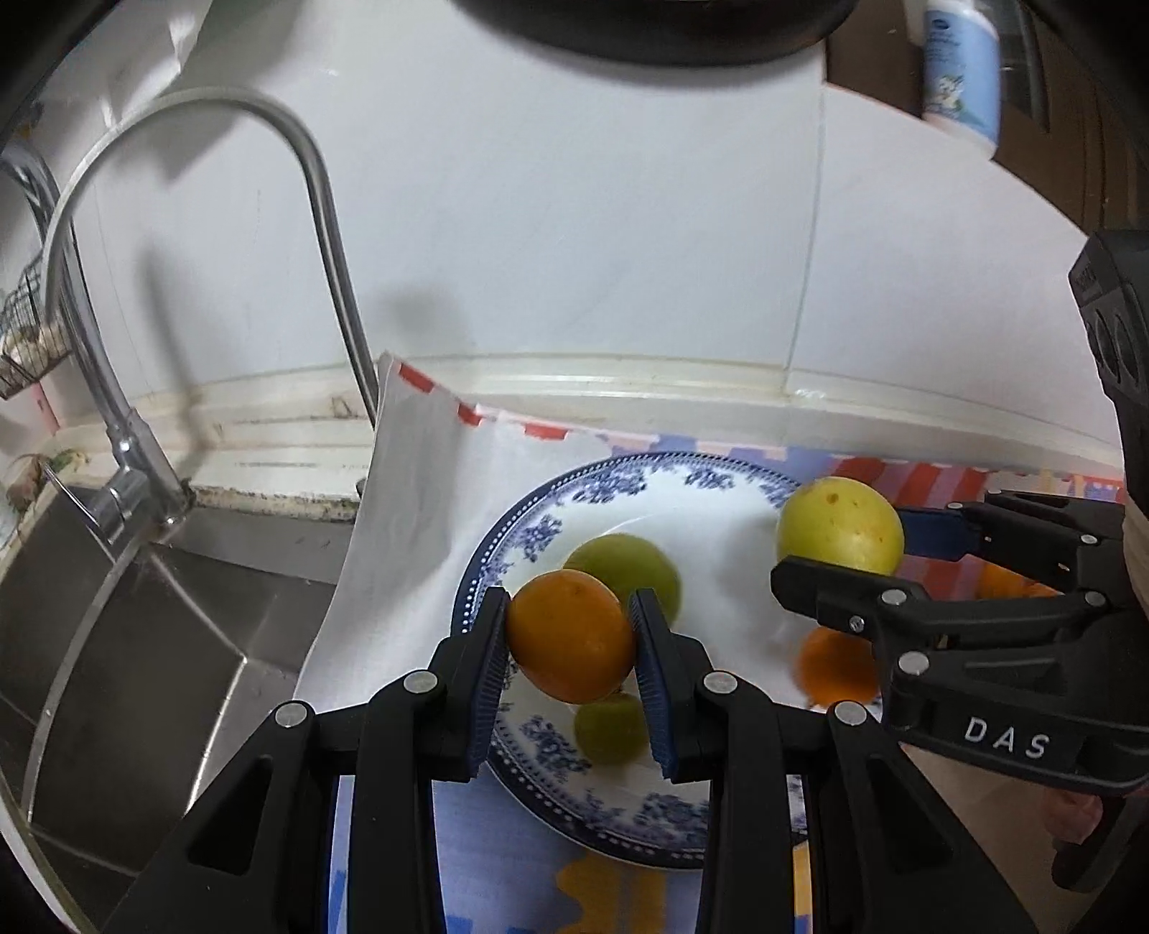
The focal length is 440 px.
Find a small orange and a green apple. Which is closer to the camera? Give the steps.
Small orange: pixel (568, 630), depth ≈ 10.0 cm
Green apple: pixel (835, 520), depth ≈ 12.1 cm
Compare the depths: 10.0 < 12.1
Closer: small orange
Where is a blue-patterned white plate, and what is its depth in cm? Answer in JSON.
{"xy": [708, 510], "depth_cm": 24.1}
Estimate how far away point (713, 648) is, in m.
0.182
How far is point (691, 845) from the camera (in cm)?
11.0
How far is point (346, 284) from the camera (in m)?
0.150
